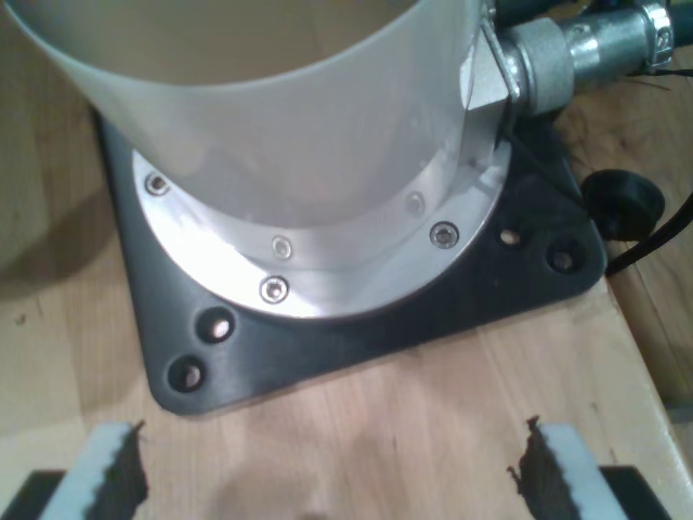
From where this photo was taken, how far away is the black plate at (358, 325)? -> Around 8.1 in
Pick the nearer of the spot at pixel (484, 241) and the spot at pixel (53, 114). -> The spot at pixel (484, 241)
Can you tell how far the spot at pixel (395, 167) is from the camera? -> Around 6.0 in
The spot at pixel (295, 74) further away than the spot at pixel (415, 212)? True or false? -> False
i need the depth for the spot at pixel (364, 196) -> Around 6.3 in
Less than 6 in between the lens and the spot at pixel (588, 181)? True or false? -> False
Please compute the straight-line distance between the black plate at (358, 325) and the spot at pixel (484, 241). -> Around 1.9 in
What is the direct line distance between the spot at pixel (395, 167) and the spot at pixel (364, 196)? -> Around 0.5 in
